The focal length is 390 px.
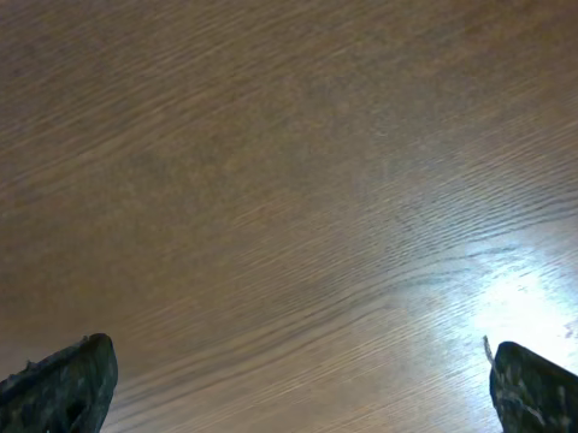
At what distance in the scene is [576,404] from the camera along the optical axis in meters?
0.067

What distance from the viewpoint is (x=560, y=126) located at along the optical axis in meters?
0.250

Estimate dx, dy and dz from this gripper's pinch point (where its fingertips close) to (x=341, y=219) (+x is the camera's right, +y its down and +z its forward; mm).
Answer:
(31, -33, 165)

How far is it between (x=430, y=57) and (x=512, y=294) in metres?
0.176

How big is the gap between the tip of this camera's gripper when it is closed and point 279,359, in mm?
196

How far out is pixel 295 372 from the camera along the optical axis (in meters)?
0.282

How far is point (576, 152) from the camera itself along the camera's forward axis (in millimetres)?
254

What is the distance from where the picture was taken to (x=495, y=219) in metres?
0.262

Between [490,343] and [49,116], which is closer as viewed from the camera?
[49,116]

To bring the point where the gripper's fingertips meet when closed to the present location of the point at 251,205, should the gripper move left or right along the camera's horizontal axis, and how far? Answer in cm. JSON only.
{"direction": "left", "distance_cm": 2.9}

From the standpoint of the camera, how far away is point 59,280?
0.263 metres

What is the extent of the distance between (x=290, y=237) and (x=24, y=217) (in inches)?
6.68

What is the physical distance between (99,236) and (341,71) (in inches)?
7.36

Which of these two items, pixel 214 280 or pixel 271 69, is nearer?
pixel 271 69

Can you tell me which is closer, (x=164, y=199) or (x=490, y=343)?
(x=164, y=199)

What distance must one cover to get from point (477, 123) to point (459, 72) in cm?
3.5

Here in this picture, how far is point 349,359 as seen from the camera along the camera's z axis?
28.1 centimetres

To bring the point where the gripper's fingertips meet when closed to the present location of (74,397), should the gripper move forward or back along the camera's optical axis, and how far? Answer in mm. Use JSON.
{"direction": "back", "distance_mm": 18}

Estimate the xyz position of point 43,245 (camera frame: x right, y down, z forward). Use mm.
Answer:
(-158, 19, 258)

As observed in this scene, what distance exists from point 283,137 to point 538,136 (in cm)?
17.0

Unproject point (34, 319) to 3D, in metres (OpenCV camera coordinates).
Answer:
(-0.170, 0.069, 0.268)

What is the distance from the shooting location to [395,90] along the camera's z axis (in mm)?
244

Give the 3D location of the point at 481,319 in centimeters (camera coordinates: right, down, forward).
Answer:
(14.0, 7.5, 27.7)

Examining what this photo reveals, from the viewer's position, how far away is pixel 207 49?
23.6 cm

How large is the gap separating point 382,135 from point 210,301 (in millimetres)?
159
